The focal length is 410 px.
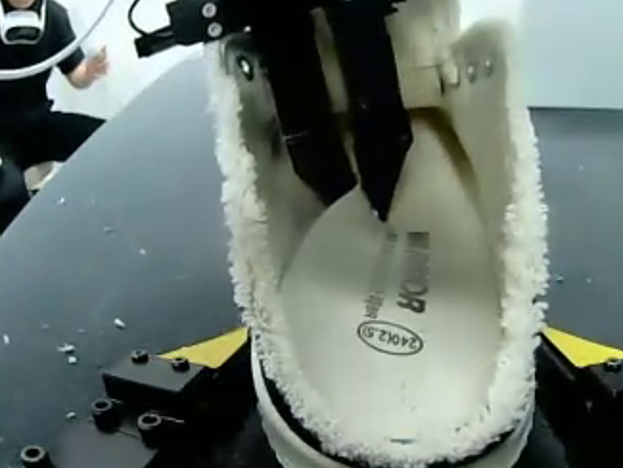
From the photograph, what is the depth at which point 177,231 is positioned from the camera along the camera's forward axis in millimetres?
199

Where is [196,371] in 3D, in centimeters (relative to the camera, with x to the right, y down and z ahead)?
(-2.7, 3.1, 8.6)

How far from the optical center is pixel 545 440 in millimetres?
94

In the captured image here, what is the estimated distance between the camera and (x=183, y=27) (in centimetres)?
12.3

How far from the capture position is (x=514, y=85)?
0.324 ft

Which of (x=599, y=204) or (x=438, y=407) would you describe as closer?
(x=438, y=407)

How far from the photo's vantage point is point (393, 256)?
0.129 meters

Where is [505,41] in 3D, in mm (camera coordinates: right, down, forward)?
(56, -57, 100)

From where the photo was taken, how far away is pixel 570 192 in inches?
8.15

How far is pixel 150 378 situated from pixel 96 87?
1.748 meters

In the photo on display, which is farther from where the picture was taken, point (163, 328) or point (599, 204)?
point (599, 204)

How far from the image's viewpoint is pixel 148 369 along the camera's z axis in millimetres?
84

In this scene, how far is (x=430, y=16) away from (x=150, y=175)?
0.200 m

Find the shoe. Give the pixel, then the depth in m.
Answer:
[380,409], 0.081 m

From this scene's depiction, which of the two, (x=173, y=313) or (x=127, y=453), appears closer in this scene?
(x=127, y=453)

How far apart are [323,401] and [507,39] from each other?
0.361ft

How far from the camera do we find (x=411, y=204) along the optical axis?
0.467ft

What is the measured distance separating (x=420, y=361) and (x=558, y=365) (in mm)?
33

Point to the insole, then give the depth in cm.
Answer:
(388, 294), 11.6 cm
